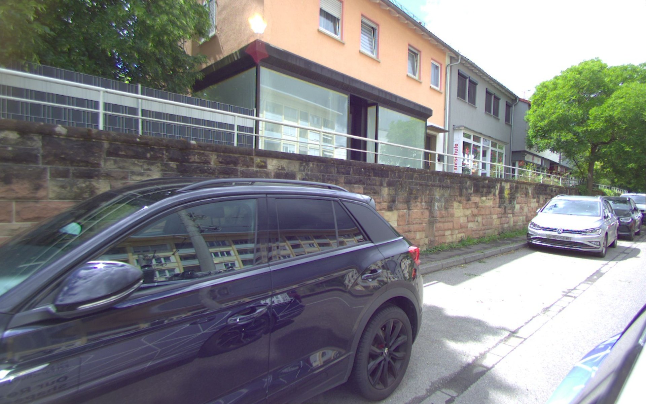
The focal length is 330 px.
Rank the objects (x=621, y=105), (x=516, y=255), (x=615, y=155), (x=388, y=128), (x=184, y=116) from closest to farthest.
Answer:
(x=184, y=116) → (x=516, y=255) → (x=388, y=128) → (x=621, y=105) → (x=615, y=155)

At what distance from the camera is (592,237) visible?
8.54 metres

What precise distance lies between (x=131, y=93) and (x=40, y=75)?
0.78 m

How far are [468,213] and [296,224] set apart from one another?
7.33 meters

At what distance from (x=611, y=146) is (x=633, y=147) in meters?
0.78

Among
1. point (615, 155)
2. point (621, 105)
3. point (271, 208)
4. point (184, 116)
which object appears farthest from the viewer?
point (615, 155)

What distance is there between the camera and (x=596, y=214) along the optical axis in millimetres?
9127

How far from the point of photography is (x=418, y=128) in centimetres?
1347

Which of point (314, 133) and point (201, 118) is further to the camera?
point (314, 133)

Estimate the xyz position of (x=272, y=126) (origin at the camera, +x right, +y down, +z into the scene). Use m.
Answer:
(-1.29, -1.90, 9.24)

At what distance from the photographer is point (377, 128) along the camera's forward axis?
37.3 ft

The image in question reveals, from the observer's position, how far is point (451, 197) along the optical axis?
830cm

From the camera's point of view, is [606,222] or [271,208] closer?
[271,208]

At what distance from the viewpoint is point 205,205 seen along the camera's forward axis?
1743 mm

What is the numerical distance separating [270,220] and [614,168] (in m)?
27.2

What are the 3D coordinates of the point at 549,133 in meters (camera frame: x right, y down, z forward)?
(12.24, -3.30, 17.73)

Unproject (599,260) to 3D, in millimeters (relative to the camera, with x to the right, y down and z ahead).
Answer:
(6787, 1441, 8081)

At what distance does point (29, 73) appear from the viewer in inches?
125

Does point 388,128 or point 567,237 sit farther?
point 388,128

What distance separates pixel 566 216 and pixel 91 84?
10.8m

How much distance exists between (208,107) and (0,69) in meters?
1.96

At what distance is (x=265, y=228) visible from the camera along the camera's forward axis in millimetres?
3477

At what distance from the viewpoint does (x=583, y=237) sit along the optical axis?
8569mm
